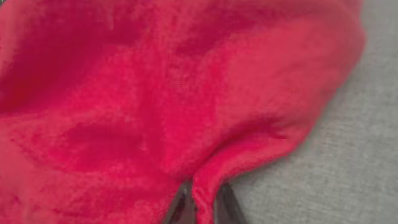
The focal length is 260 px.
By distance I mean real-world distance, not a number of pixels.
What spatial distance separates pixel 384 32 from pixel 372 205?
0.06 metres

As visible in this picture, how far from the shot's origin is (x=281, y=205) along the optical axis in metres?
0.07

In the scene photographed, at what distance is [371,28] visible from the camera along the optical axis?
0.10 meters

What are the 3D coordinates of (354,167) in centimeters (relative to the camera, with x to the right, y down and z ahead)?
(4.4, 1.5, 7.3)

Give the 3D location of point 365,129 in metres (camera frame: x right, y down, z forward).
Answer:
(0.049, 0.005, 0.078)

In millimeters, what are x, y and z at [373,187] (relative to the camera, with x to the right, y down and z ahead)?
(46, 20, 67)

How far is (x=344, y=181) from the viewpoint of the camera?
7.1cm

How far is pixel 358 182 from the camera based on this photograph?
6.9 centimetres

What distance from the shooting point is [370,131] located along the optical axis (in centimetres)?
7.7

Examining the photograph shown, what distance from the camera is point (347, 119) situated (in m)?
0.08

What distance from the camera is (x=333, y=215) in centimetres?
6.7

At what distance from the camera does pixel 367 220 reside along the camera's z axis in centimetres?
6.2

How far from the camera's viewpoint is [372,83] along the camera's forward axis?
0.09 metres
